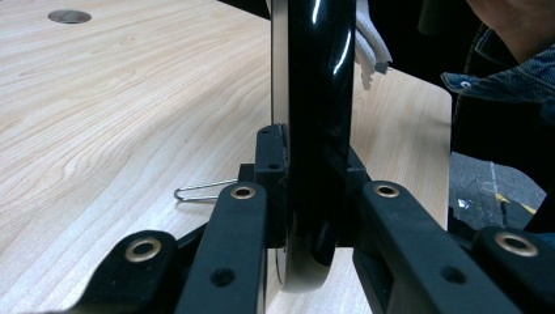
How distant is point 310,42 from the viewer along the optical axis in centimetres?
6.3

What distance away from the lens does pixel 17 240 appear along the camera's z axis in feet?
0.56

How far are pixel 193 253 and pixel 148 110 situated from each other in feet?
0.79

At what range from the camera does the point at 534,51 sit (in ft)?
0.73

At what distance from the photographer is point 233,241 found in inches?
2.36

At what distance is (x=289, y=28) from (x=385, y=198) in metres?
0.05

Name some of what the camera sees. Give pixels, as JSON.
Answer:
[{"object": "bent wire clip", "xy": [202, 191]}]

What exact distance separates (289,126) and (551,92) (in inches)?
10.39

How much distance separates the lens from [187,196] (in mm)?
214

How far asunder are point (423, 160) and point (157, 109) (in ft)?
0.92

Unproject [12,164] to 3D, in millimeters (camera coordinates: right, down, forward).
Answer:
(-192, 5, 205)

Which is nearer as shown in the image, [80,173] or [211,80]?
[80,173]

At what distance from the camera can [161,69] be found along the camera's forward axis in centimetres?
33.3

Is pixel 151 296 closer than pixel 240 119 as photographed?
Yes

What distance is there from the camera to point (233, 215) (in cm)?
6.8

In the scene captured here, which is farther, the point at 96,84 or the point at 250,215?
the point at 96,84

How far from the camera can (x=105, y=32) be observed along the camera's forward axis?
1.218 feet

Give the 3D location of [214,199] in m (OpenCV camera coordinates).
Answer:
(-0.048, 0.032, 0.217)
